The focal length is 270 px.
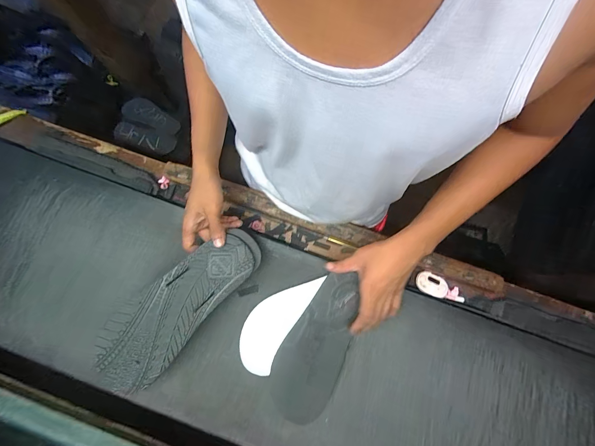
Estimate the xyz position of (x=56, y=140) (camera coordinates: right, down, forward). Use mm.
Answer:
(-528, -180, 603)

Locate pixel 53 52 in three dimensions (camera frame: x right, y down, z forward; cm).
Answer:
(-130.0, -91.1, 146.6)

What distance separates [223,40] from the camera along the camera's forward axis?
0.759ft

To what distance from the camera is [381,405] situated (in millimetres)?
461

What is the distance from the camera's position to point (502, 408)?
0.454 metres

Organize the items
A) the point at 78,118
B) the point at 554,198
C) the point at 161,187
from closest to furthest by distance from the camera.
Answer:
the point at 161,187 → the point at 554,198 → the point at 78,118

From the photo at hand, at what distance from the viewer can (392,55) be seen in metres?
0.183

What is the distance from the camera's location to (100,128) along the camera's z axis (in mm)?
1616

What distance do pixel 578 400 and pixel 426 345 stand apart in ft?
0.848

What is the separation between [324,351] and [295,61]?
0.420 meters

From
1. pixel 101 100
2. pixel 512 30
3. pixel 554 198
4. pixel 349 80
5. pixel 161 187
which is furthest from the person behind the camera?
pixel 101 100

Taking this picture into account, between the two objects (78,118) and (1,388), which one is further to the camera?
(78,118)

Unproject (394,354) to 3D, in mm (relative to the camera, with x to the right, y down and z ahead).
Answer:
(167, 228, 475)

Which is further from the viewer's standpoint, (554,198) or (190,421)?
(554,198)

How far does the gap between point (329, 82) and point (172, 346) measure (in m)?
0.429

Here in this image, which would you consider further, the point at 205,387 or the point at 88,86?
the point at 88,86

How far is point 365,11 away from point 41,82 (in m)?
1.899

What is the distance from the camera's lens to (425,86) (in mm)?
194

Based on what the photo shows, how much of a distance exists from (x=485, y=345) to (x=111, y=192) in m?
0.725

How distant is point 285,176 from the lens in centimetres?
40.0

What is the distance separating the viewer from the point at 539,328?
0.496 m

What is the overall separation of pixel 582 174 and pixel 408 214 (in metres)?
1.143
